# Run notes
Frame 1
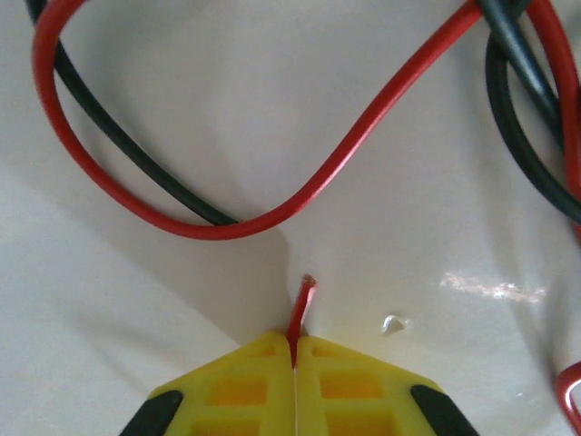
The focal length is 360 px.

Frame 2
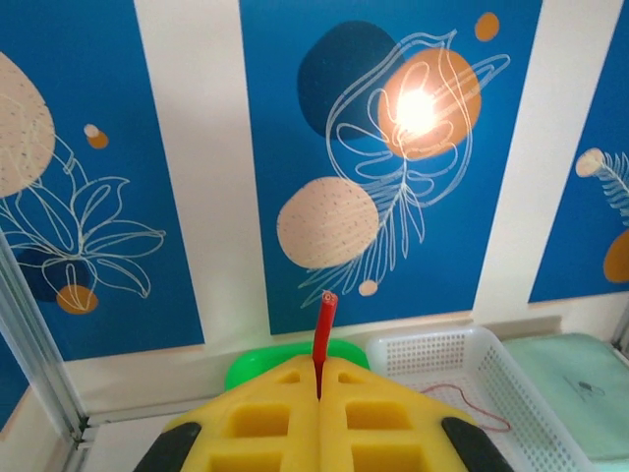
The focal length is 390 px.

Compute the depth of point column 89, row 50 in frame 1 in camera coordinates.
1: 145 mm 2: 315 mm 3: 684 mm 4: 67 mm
4: 67 mm

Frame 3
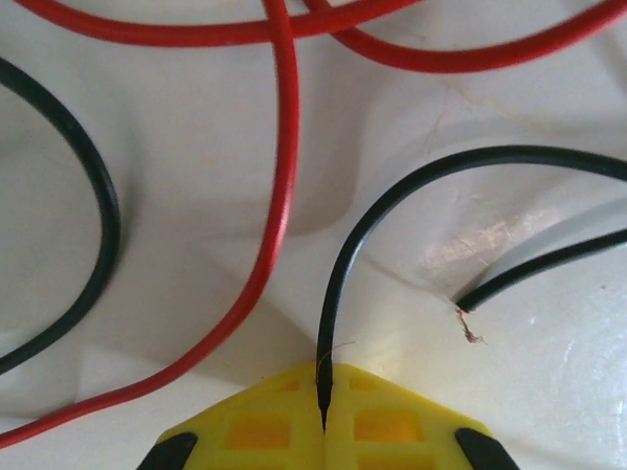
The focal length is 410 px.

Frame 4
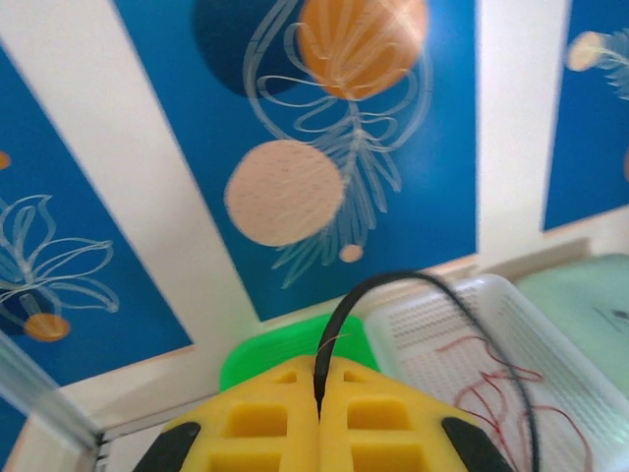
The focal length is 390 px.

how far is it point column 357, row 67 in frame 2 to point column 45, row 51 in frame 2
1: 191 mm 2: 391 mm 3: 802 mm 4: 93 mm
2: 391 mm

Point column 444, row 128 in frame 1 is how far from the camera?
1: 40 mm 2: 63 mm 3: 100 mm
2: 63 mm

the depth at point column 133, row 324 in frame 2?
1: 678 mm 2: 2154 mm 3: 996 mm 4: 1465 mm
1: 678 mm

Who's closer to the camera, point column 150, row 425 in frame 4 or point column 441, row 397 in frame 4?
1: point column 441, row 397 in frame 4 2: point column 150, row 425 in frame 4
1: point column 441, row 397 in frame 4

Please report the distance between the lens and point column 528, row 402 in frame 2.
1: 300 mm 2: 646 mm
2: 646 mm

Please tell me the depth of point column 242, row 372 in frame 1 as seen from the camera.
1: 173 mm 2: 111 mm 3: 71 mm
3: 71 mm

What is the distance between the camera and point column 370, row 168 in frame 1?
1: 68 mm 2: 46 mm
1: 68 mm

